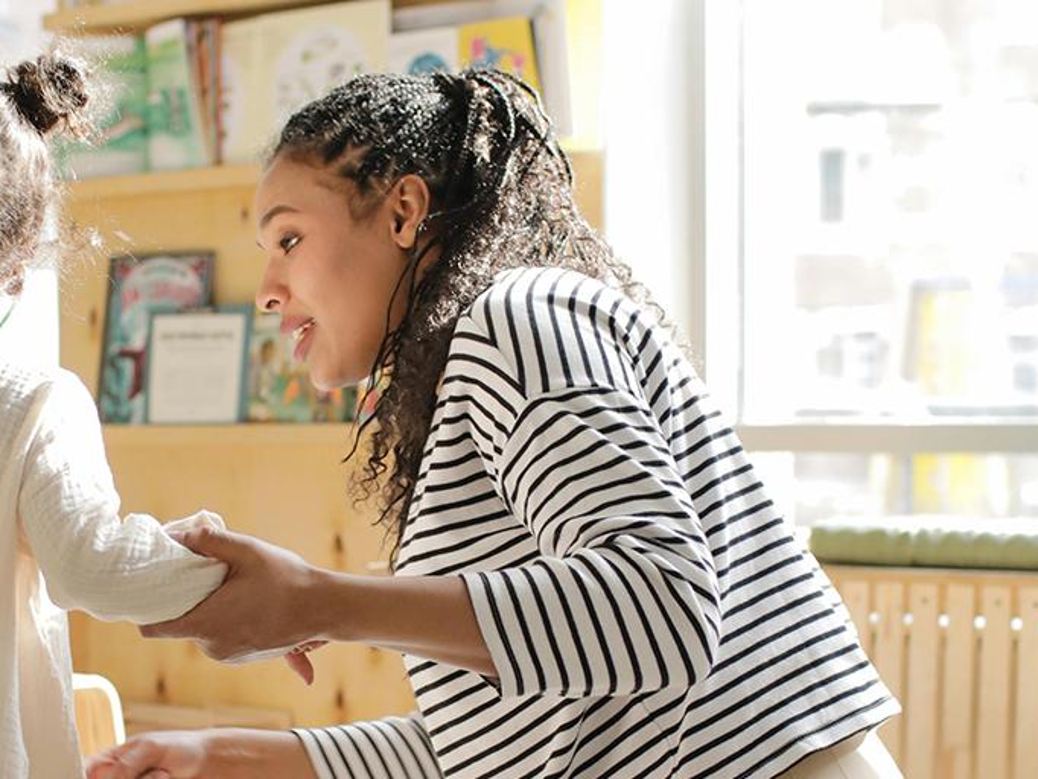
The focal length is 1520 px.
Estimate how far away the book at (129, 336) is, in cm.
272.5
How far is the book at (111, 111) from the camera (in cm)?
272.1
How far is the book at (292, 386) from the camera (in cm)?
257.6
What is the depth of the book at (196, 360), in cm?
264.8
